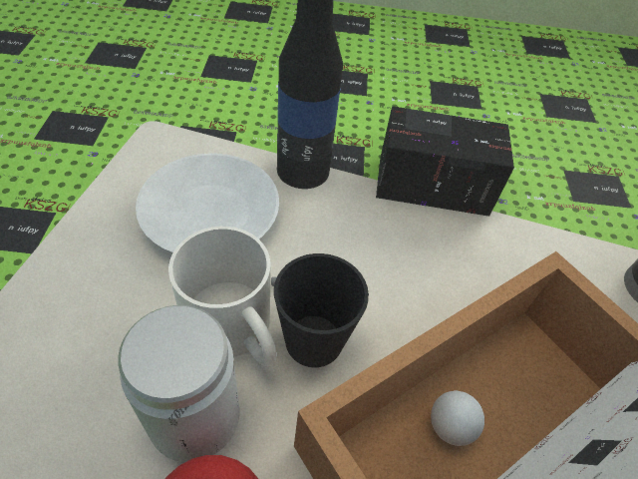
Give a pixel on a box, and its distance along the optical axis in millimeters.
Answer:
[444, 161], 507 millimeters

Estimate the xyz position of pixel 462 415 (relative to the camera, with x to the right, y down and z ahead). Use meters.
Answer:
(0.105, 0.129, 0.373)

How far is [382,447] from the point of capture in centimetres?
39.2

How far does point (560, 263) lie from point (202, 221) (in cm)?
33.5

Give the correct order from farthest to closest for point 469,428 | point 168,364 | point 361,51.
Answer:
1. point 361,51
2. point 469,428
3. point 168,364

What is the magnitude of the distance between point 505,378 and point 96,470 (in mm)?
332

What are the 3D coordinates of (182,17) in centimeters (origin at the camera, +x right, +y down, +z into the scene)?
(-20.5, -33.4, 76.7)

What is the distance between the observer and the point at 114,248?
19.39 inches

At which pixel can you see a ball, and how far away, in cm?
(458, 418), 37.3 cm

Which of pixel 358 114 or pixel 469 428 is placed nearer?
pixel 469 428

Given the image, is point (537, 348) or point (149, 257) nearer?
point (537, 348)

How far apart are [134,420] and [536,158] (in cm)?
52.9

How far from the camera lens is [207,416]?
0.319 m

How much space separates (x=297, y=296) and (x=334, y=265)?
0.045 m

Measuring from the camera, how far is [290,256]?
19.80 inches

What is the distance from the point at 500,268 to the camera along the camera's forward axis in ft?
1.686

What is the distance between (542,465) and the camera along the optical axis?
29.9 centimetres

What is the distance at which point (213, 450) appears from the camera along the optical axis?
1.215ft

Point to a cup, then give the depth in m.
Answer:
(319,306), 0.449 m

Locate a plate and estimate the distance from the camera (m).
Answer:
[205,199], 0.536 m

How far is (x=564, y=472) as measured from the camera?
11.03 inches
